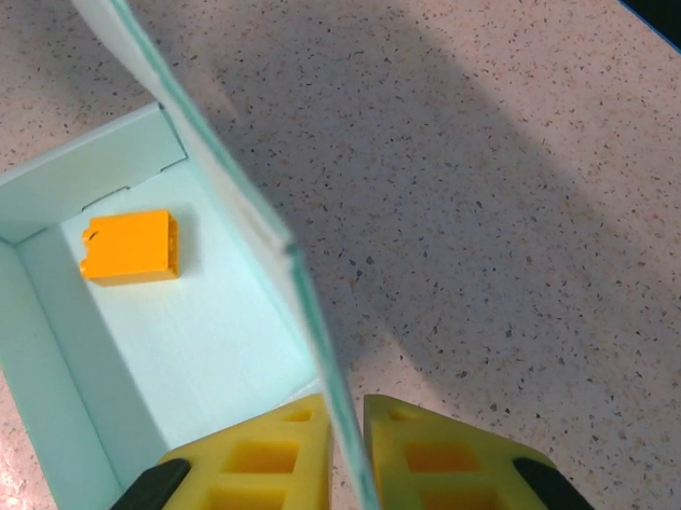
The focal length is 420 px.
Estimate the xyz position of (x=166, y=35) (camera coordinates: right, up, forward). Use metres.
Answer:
(-0.111, 0.140, 0.268)

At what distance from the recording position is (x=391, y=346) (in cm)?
20.6

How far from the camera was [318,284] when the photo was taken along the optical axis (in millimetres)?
215

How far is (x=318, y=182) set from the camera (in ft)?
0.771

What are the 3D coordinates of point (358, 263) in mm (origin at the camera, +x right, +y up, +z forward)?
(9, -4, 220)

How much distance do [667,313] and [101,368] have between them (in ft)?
0.928

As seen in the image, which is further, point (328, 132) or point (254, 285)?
point (328, 132)

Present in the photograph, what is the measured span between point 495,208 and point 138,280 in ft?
0.627

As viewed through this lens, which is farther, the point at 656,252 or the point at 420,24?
the point at 420,24

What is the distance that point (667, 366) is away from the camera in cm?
20.6

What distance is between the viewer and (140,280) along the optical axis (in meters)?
0.209

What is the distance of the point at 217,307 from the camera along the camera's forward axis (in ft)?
0.686

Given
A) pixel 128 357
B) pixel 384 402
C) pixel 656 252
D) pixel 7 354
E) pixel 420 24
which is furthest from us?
pixel 420 24

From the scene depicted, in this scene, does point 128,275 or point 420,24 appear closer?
point 128,275

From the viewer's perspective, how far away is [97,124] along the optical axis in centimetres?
24.5

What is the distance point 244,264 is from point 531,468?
6.96 inches

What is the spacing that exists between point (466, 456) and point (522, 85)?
0.841 ft

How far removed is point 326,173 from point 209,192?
65 millimetres

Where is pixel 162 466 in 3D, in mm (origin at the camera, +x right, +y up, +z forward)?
(-27, -32, 62)

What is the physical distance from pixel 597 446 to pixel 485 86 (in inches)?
8.17

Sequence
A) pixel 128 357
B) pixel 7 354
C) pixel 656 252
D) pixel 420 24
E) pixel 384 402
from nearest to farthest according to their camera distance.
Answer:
pixel 384 402 < pixel 7 354 < pixel 128 357 < pixel 656 252 < pixel 420 24

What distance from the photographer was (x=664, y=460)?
0.191 m

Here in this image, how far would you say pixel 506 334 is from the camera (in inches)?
8.24
